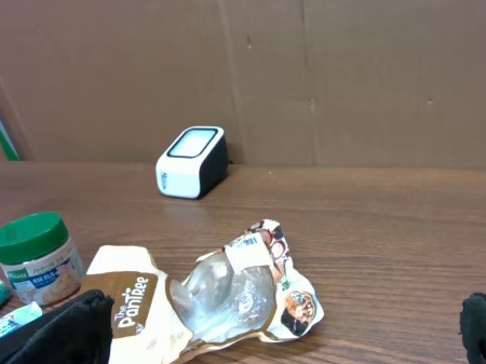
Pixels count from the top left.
Where's the jar relative to the claw, left or right?
[A] left
[B] right

[A]

How far does the TCP still need to travel forward to reach the level of the jar?
[A] 16.1 inches
[B] 8.6 inches

[B]

Tell me which way, left or right, the TCP should go for the snack packet at (244, 297).
[A] left
[B] right

[A]

how much further does the gripper need to advance to be level with the snack packet at (244, 297)
[A] 10.6 inches
[B] 17.4 inches
[C] 6.5 inches

[C]

